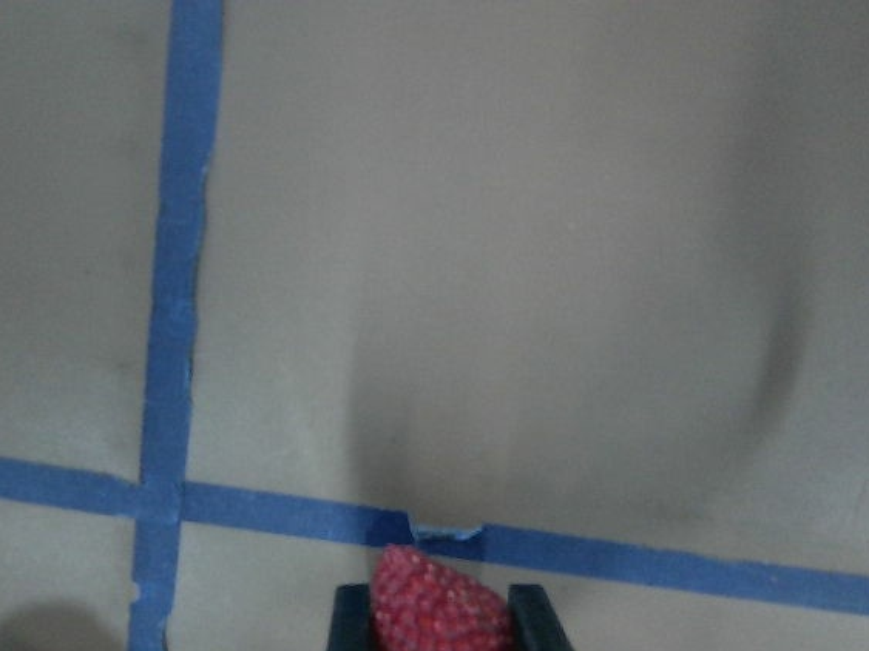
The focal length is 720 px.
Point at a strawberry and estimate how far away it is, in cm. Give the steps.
Position in the image: (442, 628)
Edges: (377, 646), (512, 638)
Span in the image = sqrt((512 - 377)^2 + (646 - 638)^2) = 135 px
True span ≈ 2.5 cm
Depth = focal length * true span / span in the image = 720 * 2.5 / 135 = 13.3 cm
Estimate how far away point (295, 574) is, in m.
0.160
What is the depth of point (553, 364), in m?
0.146
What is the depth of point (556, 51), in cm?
13.0
